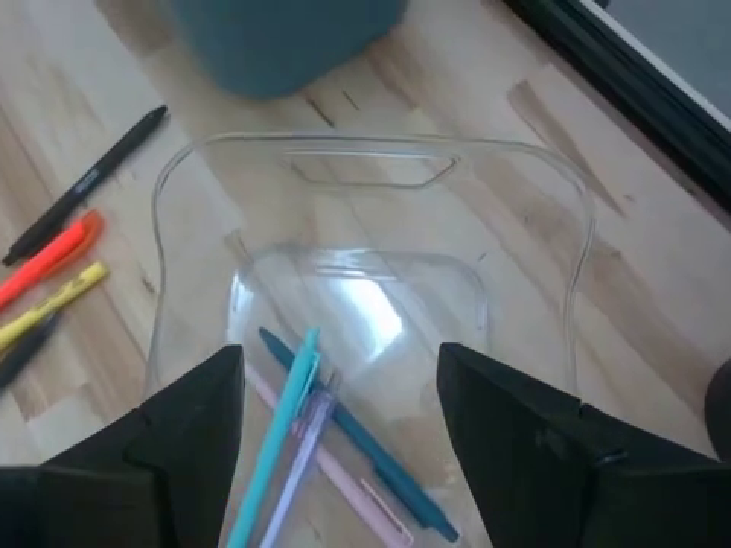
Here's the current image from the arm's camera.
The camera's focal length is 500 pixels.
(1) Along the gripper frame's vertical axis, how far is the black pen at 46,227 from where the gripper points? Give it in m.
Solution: 0.025 m down
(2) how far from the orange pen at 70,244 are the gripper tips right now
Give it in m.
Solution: 0.252 m
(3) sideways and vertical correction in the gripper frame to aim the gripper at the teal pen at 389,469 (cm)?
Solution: 3.8 cm to the right; 12.7 cm down
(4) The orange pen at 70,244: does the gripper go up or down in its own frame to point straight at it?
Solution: down
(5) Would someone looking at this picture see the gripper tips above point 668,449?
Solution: yes
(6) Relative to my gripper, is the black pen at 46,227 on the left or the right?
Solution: left
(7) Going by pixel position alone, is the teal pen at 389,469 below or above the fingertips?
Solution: below
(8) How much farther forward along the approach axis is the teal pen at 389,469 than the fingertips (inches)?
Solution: 4.3 in
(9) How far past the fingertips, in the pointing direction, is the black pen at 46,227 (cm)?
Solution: 21.1 cm
